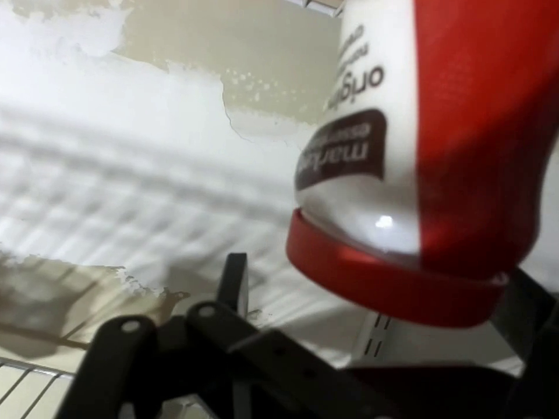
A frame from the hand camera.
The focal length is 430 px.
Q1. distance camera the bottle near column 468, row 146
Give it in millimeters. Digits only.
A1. 95

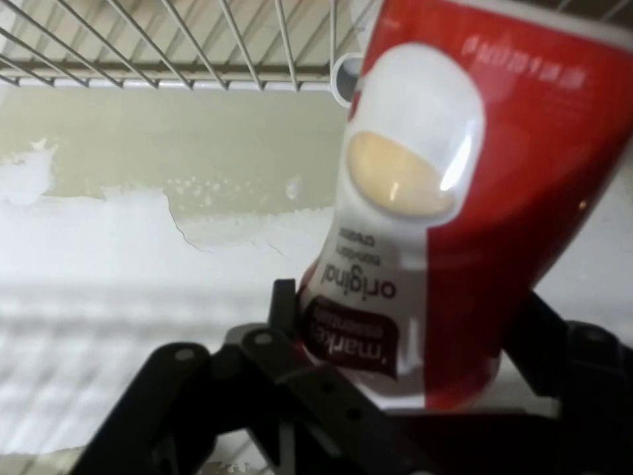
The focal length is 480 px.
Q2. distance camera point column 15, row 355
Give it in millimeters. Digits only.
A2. 371

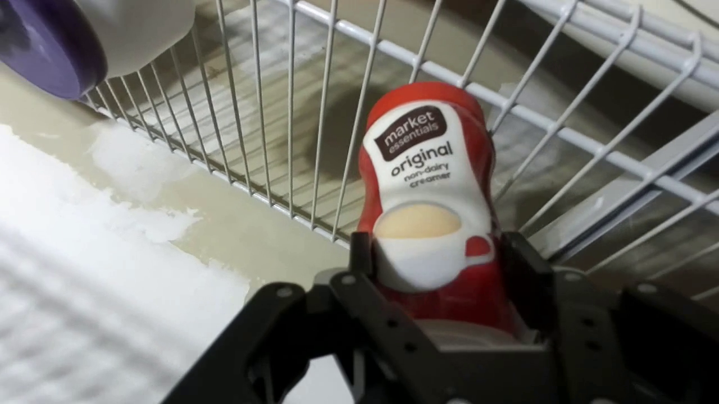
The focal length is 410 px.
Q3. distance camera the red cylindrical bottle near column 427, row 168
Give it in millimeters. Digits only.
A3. 169

